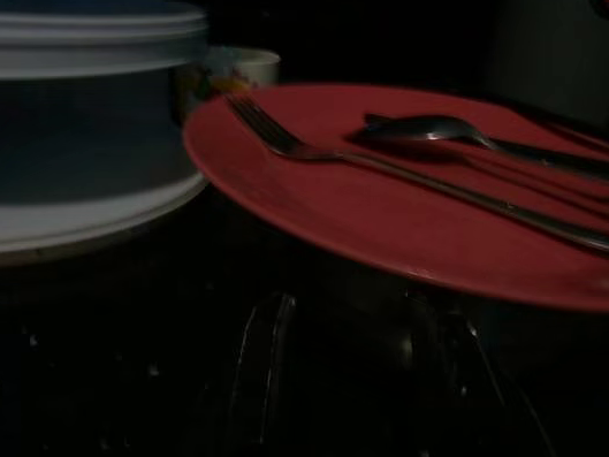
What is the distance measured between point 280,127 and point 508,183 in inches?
3.94

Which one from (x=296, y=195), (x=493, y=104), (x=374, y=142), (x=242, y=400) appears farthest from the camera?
(x=493, y=104)

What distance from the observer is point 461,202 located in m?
0.169

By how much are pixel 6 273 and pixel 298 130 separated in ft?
0.496

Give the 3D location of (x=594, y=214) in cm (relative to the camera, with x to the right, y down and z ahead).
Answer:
(10.9, -0.5, 17.2)

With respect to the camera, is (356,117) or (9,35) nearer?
(9,35)

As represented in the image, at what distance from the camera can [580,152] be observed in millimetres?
242

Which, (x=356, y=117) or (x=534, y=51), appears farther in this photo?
(x=534, y=51)

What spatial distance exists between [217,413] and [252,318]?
2.1 cm

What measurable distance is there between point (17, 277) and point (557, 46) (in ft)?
1.300

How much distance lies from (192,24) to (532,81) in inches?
11.06

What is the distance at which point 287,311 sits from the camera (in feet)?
0.303

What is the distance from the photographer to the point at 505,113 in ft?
0.900

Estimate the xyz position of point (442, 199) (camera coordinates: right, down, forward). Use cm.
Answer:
(5.1, -1.1, 17.0)

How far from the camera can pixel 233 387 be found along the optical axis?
76 millimetres

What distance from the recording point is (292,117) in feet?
0.731

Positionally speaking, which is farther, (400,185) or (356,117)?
(356,117)

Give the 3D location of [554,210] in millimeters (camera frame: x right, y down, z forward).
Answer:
(94, -7, 173)

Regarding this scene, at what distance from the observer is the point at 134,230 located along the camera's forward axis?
0.787 ft

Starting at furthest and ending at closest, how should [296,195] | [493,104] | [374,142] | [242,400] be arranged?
[493,104]
[374,142]
[296,195]
[242,400]

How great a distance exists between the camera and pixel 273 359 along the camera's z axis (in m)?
0.081

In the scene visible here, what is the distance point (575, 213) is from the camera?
0.172m

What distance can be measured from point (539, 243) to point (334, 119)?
121 millimetres
